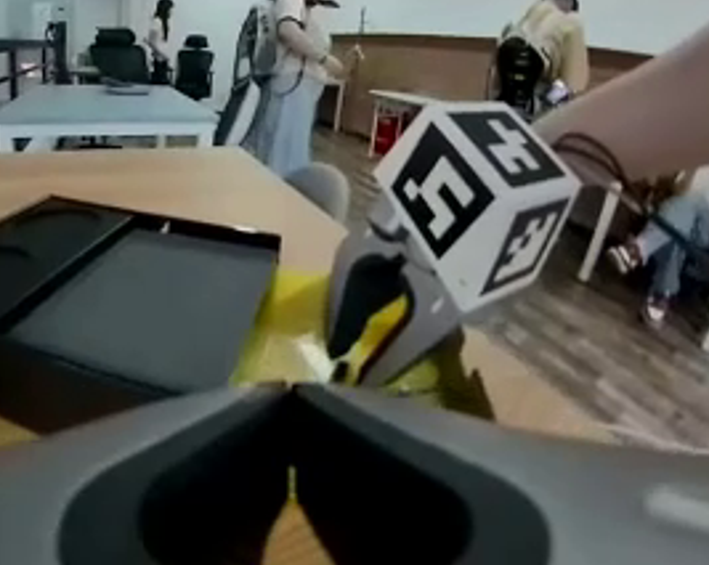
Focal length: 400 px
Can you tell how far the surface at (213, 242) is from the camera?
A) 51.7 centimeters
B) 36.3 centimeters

B

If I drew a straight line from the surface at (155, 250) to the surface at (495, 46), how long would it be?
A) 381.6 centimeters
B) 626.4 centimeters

A

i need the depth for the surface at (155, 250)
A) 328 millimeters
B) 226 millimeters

A

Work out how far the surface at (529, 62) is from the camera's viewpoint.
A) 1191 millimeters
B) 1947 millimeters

B

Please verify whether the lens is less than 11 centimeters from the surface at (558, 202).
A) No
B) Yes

A

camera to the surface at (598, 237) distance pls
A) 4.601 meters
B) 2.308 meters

B

